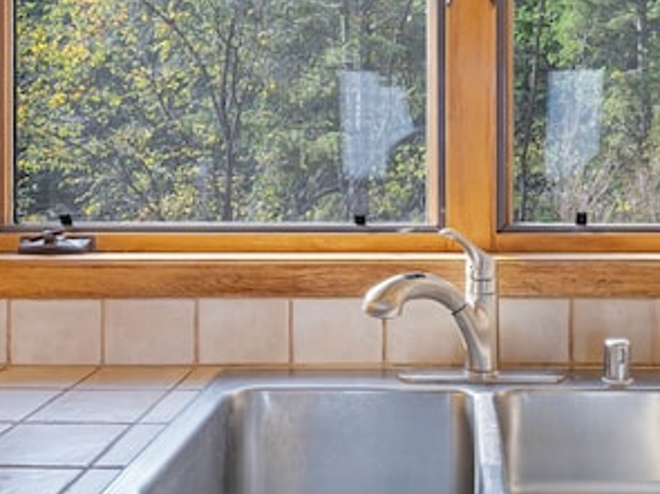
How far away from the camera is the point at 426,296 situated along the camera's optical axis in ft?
4.91

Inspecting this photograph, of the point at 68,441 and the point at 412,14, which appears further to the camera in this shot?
the point at 412,14

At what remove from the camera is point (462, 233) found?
1.66 meters

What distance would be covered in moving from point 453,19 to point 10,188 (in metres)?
0.86

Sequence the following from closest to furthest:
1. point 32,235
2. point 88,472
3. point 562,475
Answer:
1. point 88,472
2. point 562,475
3. point 32,235

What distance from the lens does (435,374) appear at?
62.1 inches

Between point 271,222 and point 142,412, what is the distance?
1.50ft

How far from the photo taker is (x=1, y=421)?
4.58 ft

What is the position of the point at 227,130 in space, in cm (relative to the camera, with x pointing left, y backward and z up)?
(18, -174, 21)

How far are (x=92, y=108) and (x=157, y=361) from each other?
472mm

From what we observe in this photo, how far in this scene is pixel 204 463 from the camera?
55.1 inches

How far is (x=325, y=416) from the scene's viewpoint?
5.06 ft

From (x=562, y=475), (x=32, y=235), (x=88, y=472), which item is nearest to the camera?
(x=88, y=472)

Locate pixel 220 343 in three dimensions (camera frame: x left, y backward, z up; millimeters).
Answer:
(181, -1682, -159)

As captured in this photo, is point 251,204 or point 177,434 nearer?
point 177,434

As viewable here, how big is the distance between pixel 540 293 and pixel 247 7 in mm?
726

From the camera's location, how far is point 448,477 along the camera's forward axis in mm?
1520

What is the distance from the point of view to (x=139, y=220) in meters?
1.80

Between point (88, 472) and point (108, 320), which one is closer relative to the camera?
point (88, 472)

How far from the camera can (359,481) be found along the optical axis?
1540 mm

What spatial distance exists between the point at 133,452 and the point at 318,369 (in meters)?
0.44

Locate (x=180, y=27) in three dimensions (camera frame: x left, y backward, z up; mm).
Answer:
(268, -1731, 396)

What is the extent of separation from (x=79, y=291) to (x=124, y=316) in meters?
0.09
